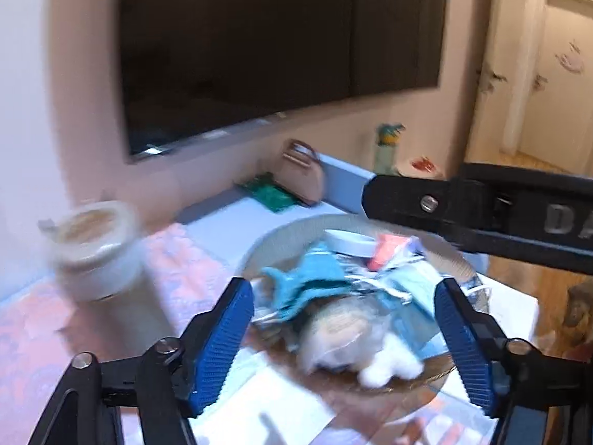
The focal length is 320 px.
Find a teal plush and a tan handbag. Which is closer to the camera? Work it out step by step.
Teal plush: at (328, 279), depth ≈ 26.4 cm
Tan handbag: at (299, 172), depth ≈ 57.5 cm
Comparison: 26.4 < 57.5
Closer to the camera: teal plush
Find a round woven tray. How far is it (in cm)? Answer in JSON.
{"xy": [279, 249], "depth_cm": 39.3}
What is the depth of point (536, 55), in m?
2.790
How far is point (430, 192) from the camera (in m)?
0.100
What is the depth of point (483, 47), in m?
1.460
